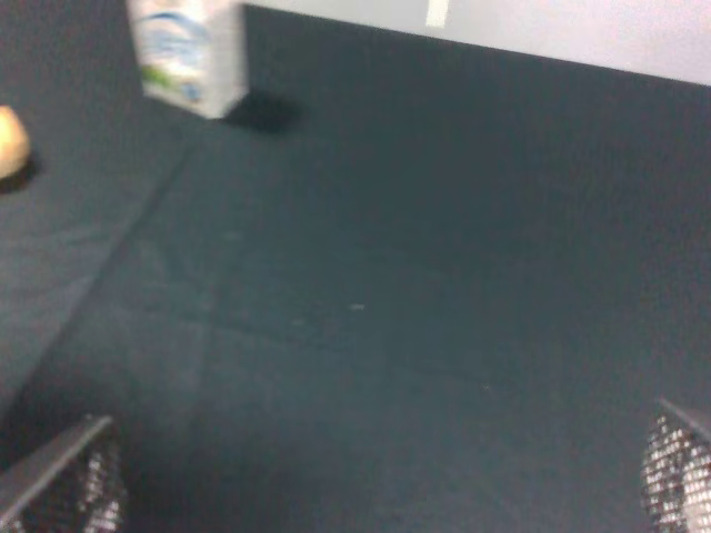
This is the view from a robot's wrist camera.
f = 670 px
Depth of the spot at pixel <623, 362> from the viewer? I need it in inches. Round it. 16 inches
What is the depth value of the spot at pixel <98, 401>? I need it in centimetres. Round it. 38 centimetres
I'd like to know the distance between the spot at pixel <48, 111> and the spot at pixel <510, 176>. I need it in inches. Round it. 15 inches
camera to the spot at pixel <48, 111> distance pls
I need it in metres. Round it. 0.55 metres
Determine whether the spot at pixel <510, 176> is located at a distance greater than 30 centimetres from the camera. yes
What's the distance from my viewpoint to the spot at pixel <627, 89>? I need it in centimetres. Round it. 59 centimetres
